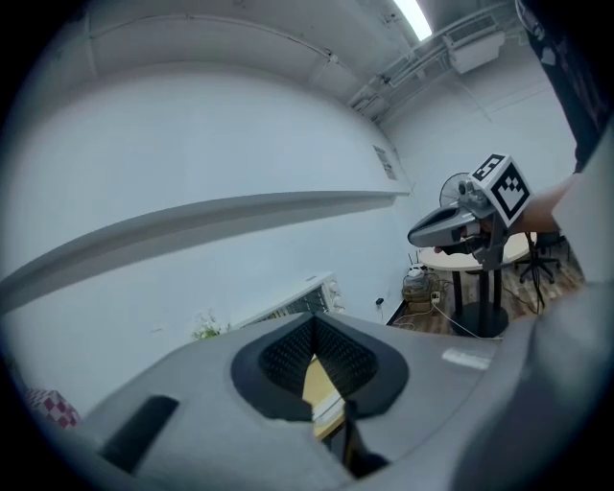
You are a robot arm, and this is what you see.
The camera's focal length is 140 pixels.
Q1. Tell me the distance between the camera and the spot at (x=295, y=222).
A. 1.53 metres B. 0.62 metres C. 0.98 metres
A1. C

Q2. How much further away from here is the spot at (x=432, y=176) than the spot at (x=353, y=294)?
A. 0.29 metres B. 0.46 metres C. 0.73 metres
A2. C

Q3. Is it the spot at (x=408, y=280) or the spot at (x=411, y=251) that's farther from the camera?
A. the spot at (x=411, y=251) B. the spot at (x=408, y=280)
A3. A

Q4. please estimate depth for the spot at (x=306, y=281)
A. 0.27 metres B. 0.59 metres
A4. B

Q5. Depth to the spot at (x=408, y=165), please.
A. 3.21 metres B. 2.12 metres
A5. B

